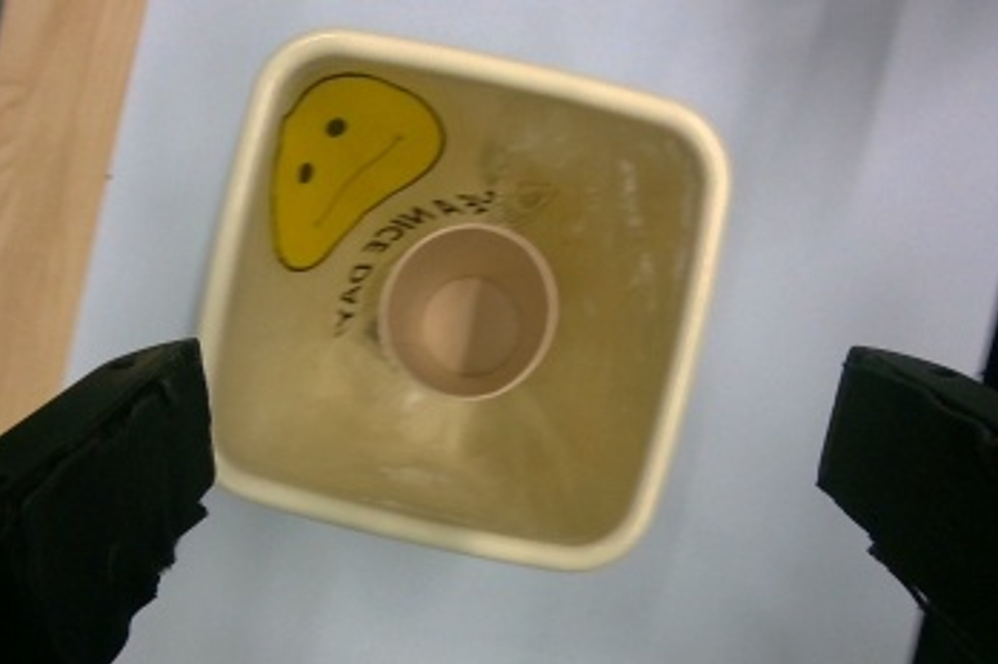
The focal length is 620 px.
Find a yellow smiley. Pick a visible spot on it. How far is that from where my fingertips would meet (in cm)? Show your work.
Where the fingertips would meet: pixel (510, 385), depth ≈ 11.4 cm
Yellow smiley: pixel (347, 158), depth ≈ 24.5 cm
Ahead = object depth - fingertip depth = 24.5 - 11.4 = 13.1 cm
Right of the fingertips ≈ -5.3 cm
Down from the fingertips ≈ -8.1 cm
Total distance = √(ahead² + right² + down²) = √(13.1² + (-5.3)² + (-8.1)²) = 16.3 cm
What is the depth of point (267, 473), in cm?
20.8
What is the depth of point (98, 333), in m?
0.354
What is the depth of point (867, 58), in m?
0.338
